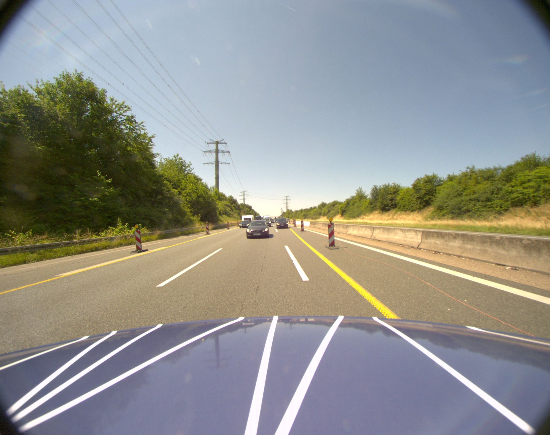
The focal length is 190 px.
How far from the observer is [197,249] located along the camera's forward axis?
447 inches

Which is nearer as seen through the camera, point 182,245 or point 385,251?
point 385,251

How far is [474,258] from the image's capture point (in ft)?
20.0

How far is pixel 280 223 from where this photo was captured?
2917cm

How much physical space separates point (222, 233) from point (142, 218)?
835 cm

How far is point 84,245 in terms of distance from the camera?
37.2ft

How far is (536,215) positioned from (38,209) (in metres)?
45.1

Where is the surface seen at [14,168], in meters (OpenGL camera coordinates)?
(-17.68, 3.46, -13.06)

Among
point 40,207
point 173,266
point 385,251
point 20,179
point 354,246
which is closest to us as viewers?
point 173,266

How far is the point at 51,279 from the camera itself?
616cm

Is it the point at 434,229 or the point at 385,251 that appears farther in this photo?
the point at 434,229

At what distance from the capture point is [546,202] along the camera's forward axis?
2135 centimetres

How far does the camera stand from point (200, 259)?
8.40 metres

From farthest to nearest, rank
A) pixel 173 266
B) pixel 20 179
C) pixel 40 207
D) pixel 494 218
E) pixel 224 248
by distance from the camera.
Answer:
pixel 494 218
pixel 40 207
pixel 20 179
pixel 224 248
pixel 173 266

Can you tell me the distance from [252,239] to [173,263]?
335 inches

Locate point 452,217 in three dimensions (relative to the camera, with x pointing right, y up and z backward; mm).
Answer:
(26633, 328, -29101)

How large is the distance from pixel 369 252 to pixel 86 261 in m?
13.1

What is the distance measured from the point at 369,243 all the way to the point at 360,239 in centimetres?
212

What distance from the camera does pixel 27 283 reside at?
5.84 m

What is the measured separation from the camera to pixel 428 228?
28.1 meters

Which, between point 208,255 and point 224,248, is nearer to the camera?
point 208,255

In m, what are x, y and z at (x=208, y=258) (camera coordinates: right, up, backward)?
(-3.02, -1.71, -8.58)

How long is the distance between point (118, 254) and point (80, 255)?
2.00 meters
